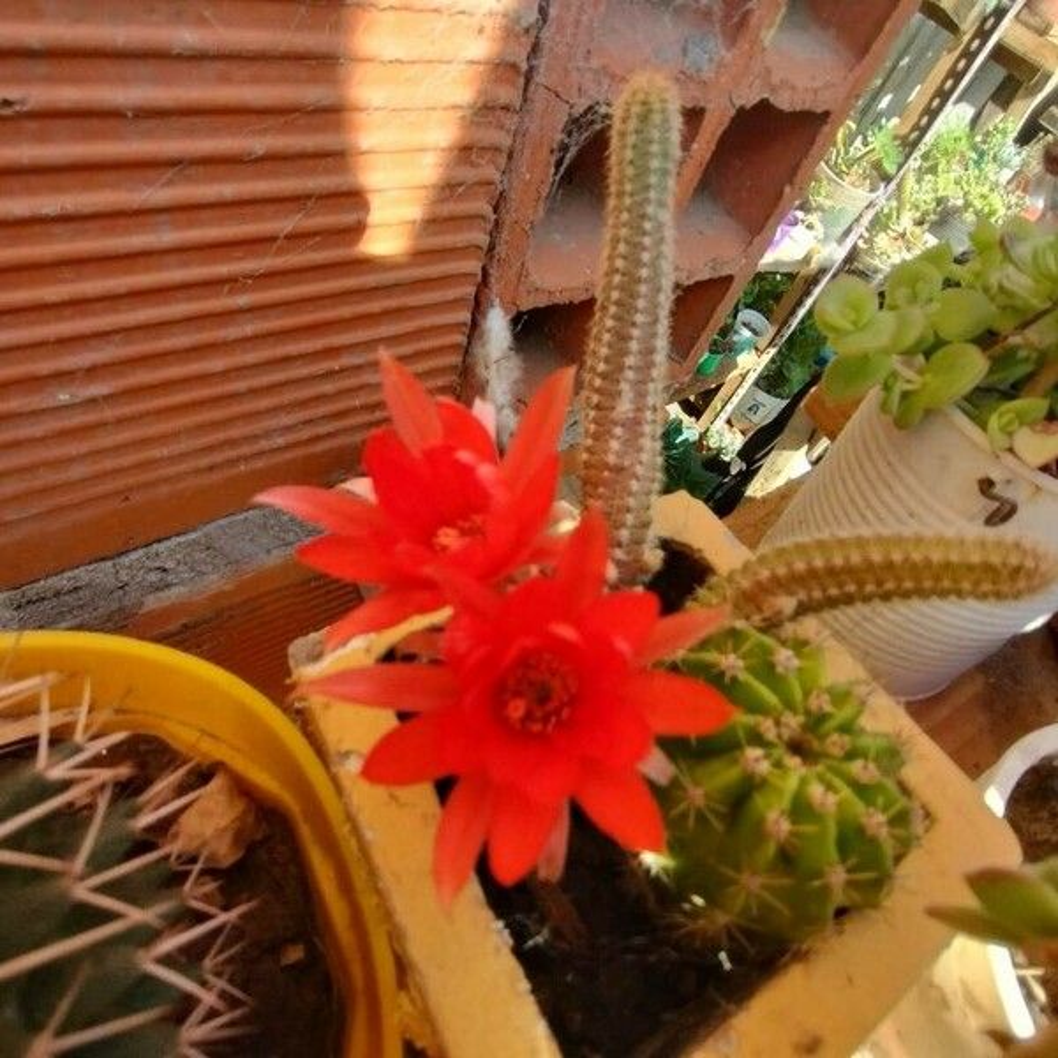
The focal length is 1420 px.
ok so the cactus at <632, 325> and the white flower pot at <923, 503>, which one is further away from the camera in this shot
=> Looks like the white flower pot.
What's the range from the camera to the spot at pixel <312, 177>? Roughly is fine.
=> The depth is 434 millimetres.
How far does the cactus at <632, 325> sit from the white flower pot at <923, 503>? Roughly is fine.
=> 163 millimetres
